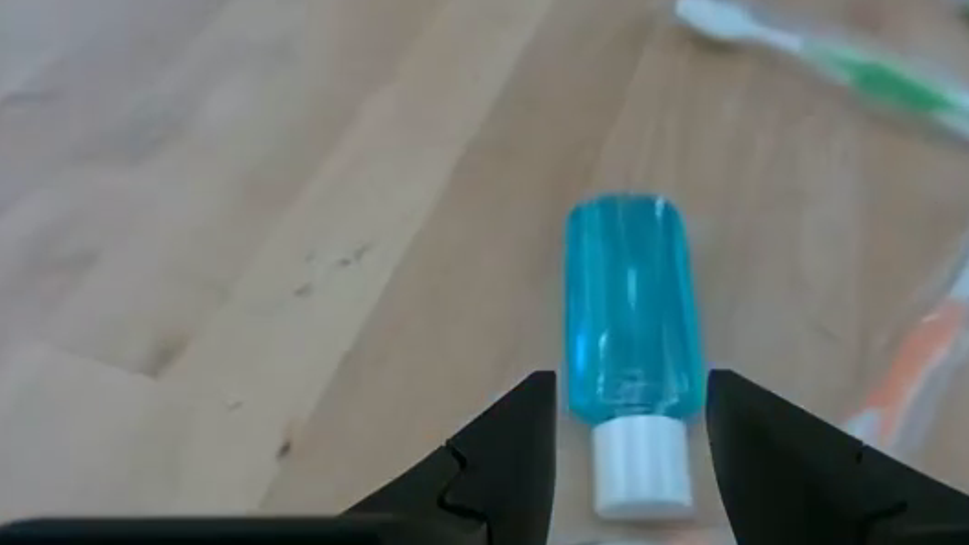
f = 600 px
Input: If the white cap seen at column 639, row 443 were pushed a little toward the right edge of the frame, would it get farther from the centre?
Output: yes
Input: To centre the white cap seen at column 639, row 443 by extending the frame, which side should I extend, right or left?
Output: right
